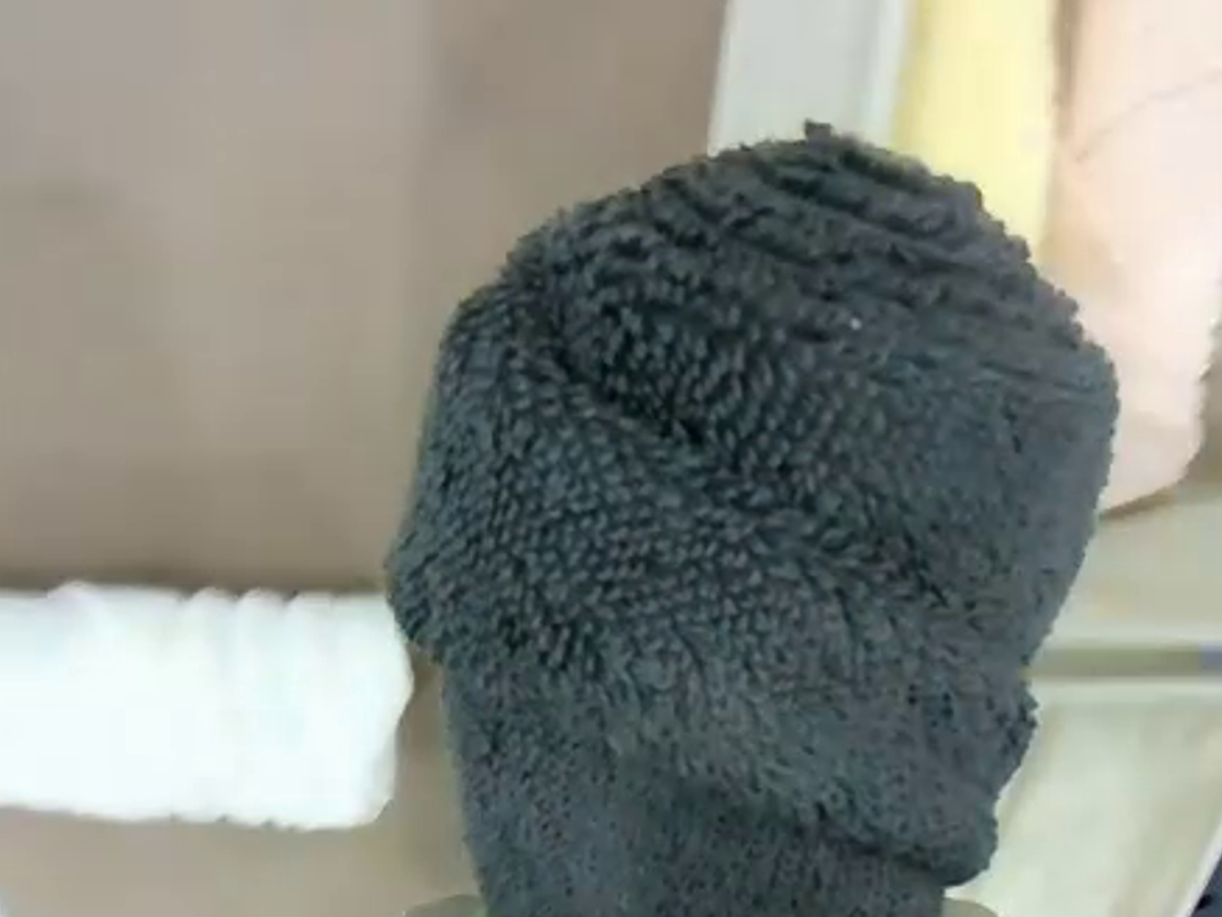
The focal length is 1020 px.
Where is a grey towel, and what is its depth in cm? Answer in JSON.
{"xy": [767, 448], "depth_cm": 8.0}
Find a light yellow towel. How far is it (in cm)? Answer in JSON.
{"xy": [977, 93], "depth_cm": 25.3}
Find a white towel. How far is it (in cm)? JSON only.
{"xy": [82, 700], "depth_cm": 29.3}
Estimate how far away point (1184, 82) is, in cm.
26.9
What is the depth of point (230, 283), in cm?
30.9
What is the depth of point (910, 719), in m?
0.09
